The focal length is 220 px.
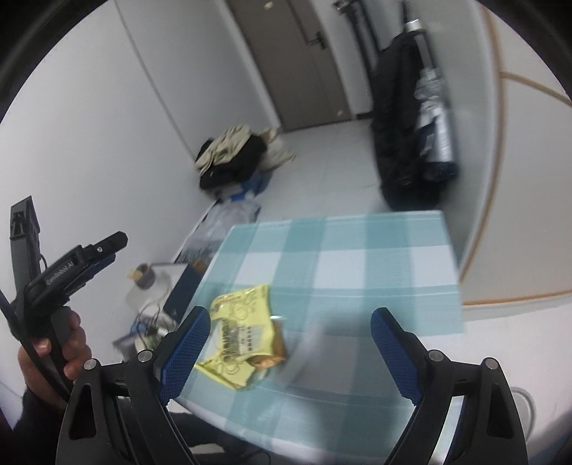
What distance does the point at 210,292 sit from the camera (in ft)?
1.250

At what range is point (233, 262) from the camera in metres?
0.414

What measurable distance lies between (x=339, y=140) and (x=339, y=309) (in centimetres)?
182.4

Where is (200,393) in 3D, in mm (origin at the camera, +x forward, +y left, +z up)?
(249, 132, -212)

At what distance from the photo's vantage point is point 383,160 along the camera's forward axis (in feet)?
1.468

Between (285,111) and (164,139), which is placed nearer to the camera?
(164,139)

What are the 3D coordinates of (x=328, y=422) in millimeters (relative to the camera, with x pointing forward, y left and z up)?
(186, -41, -193)

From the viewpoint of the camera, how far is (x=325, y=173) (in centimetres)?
139.2

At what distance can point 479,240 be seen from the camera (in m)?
0.299

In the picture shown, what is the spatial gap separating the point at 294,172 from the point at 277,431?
154.9 cm

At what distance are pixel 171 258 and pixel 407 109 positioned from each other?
4.163 feet

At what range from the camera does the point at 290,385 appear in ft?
0.759

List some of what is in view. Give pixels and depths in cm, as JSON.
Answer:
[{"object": "desk", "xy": [357, 258], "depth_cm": 32.7}]

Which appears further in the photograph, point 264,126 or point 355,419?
point 264,126

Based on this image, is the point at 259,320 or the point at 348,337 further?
the point at 259,320

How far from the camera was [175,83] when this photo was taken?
1.020m

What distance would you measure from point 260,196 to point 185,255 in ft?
2.116

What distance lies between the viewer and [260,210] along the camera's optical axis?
51.89 inches
